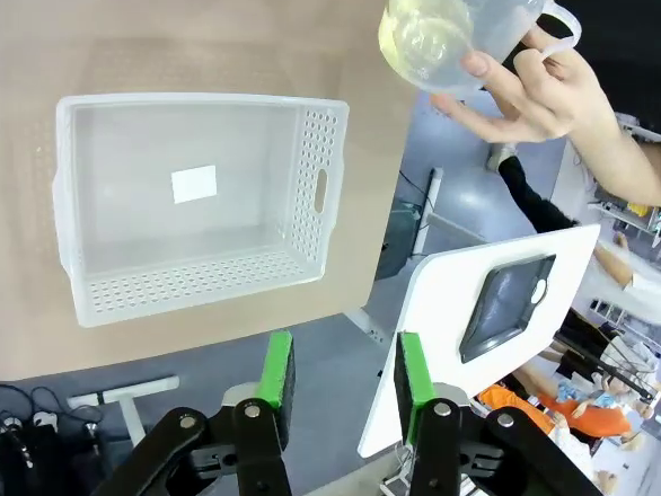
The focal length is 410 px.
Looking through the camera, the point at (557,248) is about 1.196 m away.
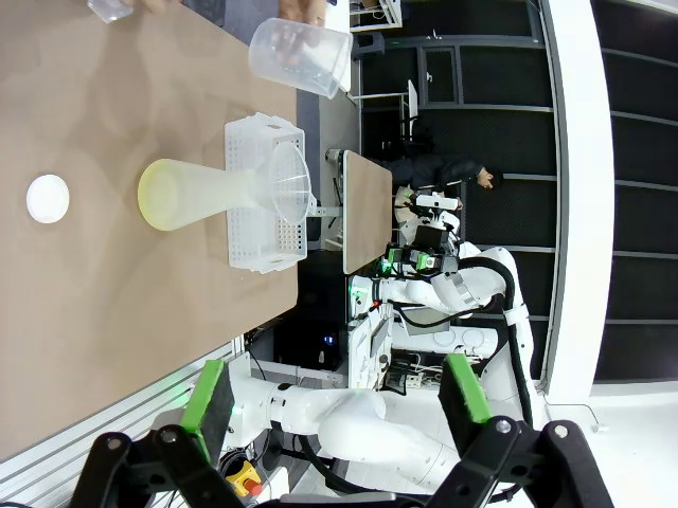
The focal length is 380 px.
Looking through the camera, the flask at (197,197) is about 0.599 m away.
